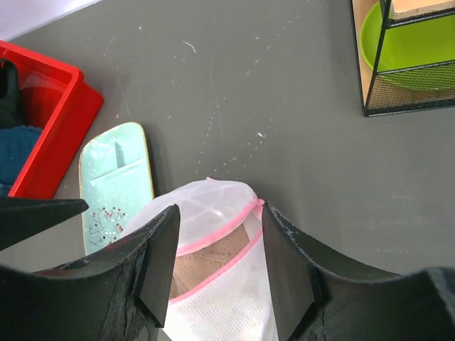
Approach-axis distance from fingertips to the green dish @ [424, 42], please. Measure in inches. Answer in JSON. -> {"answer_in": 9}
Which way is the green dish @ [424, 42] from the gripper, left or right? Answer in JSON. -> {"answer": "right"}
